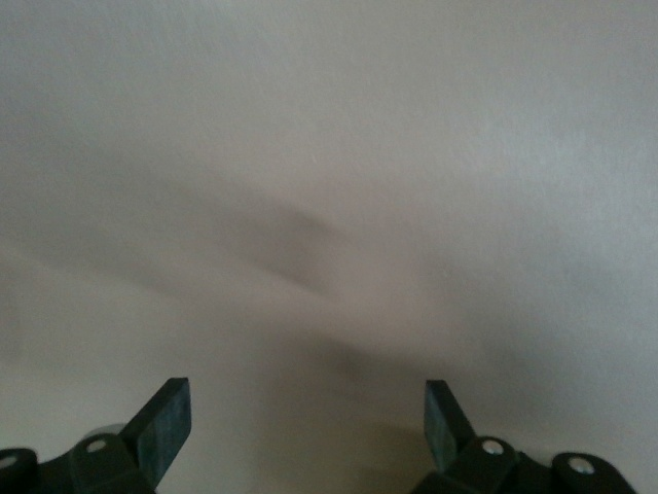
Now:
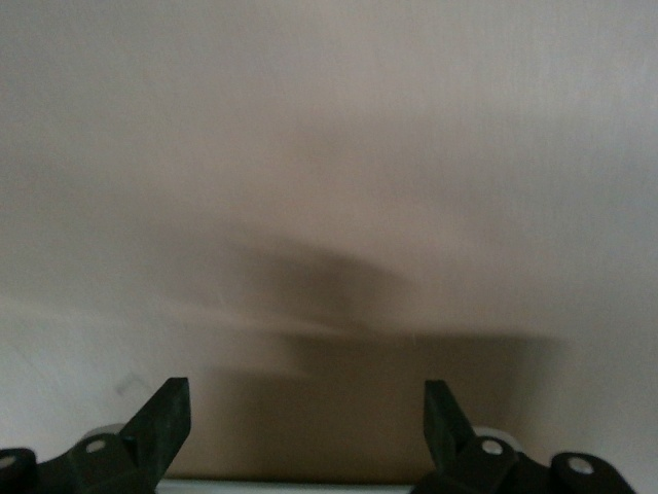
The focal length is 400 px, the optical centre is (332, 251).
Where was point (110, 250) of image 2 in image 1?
[294, 438]
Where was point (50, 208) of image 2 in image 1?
[267, 411]
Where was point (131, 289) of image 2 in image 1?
[296, 460]
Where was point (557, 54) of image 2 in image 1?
[584, 386]
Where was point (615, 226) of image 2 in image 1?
hidden
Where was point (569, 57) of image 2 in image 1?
[589, 388]
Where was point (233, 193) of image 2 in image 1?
[386, 421]
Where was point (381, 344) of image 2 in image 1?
out of view
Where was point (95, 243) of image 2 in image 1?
[285, 432]
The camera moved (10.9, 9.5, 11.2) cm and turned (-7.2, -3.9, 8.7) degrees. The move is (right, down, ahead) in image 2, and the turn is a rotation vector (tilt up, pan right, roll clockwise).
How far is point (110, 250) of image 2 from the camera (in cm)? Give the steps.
Same point in image 1: (294, 438)
Lens distortion: small
Without the rotation = (294, 438) rotated by (7.2, 3.9, -8.7) degrees = (346, 381)
Shift in x = 346 - 110 = 236 px
Pixels from centre = 346 - 332 = 14 px
Depth = (focal length * move right - pixels from centre * move ahead) / shift = (400 * 10.9 - 14 * 11.2) / 236 = (4360 - 156.8) / 236 = 4203.2 / 236 = 17.8 cm
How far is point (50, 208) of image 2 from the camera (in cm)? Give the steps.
Same point in image 1: (267, 411)
Lens distortion: small
Without the rotation = (267, 411) rotated by (7.2, 3.9, -8.7) degrees = (317, 360)
Shift in x = 317 - 50 = 267 px
Pixels from centre = 317 - 332 = -15 px
Depth = (focal length * move right - pixels from centre * move ahead) / shift = (400 * 10.9 - (-15) * 11.2) / 267 = (4360 - (-168)) / 267 = 4528 / 267 = 17.0 cm
